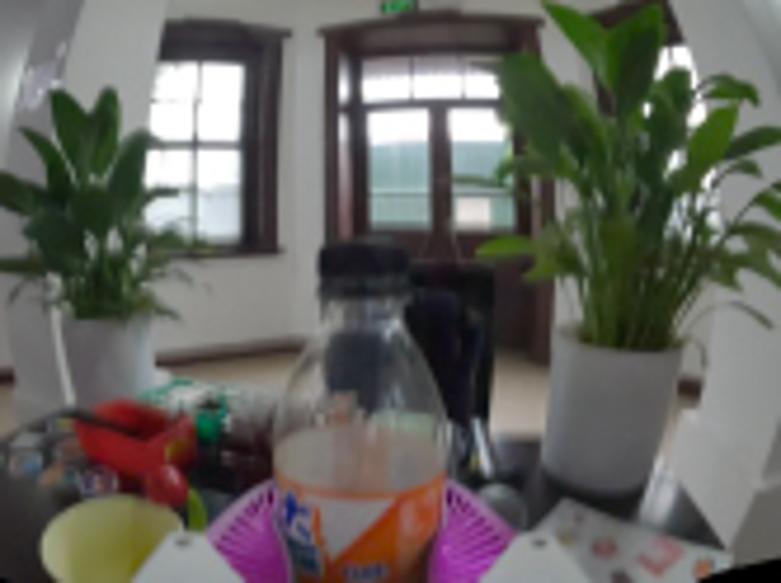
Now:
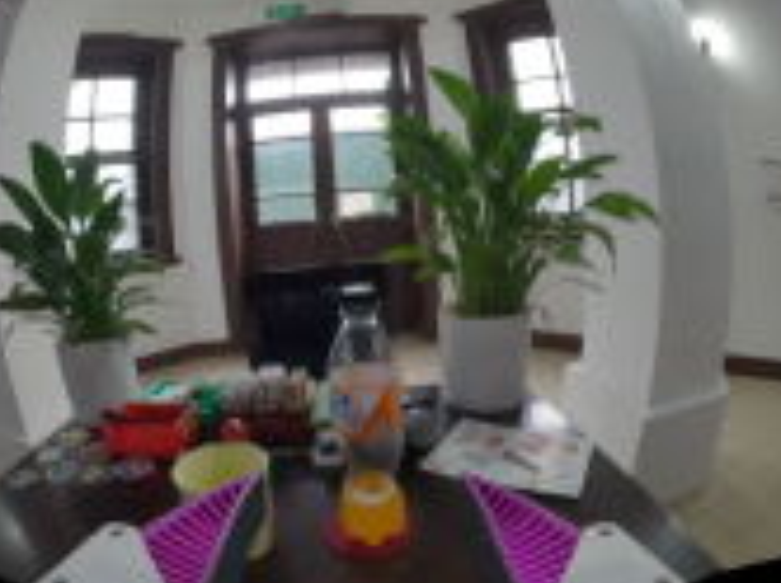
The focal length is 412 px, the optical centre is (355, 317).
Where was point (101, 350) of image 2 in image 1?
[103, 330]
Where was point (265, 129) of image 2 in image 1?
[381, 126]
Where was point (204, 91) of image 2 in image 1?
[315, 83]
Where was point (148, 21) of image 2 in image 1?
[254, 8]
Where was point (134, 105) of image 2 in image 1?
[242, 93]
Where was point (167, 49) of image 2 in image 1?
[276, 38]
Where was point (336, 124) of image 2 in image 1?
[454, 127]
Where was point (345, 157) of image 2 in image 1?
[463, 161]
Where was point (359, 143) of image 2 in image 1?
[478, 148]
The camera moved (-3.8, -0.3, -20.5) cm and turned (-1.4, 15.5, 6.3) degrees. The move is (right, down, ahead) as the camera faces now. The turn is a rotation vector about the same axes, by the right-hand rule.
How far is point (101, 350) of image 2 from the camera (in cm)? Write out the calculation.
Match in image 1: (103, 330)
Lens distortion: too large to triangulate
Estimated depth ~ 58.9 cm
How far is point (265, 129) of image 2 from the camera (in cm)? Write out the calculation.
Match in image 1: (381, 126)
Lens distortion: too large to triangulate
Estimated depth ~ 330.5 cm
